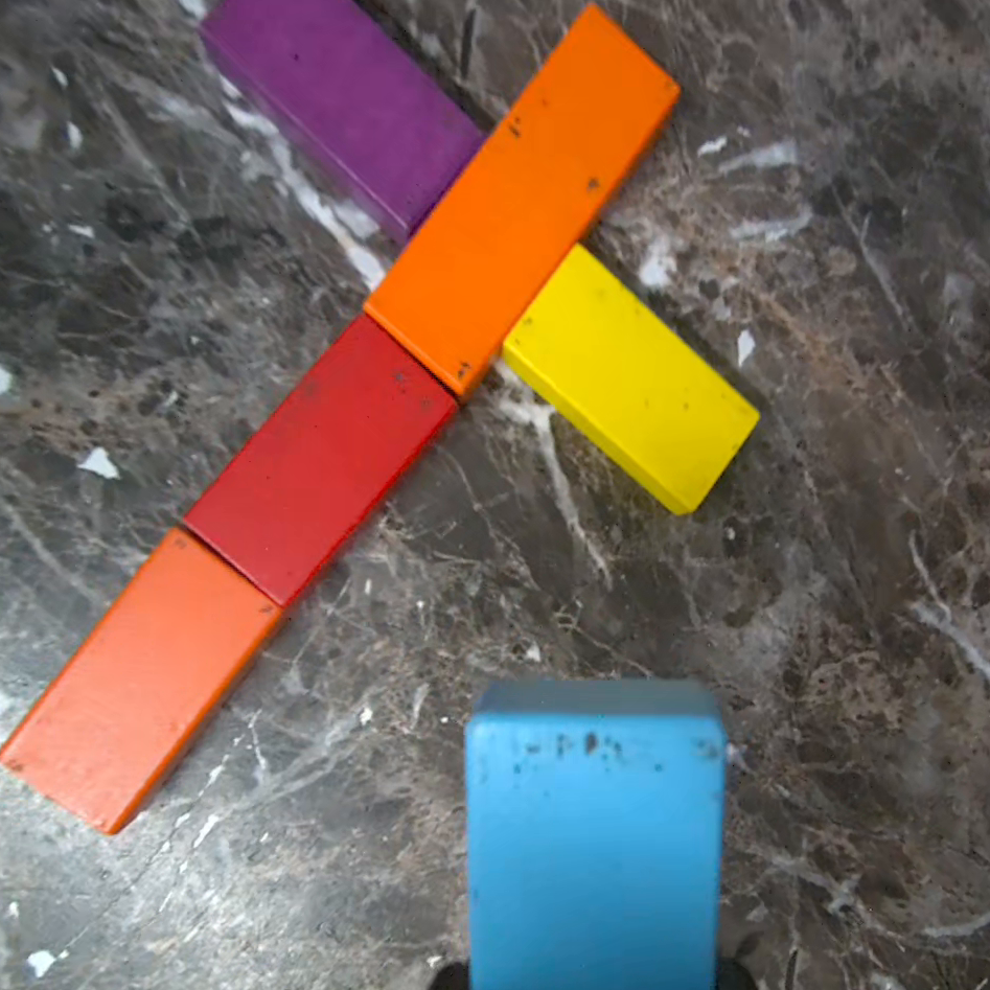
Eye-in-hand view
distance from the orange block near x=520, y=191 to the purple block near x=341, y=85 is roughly 2 inches
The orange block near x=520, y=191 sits 7 inches from the camera.
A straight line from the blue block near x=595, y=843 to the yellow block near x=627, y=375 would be 5 inches long.
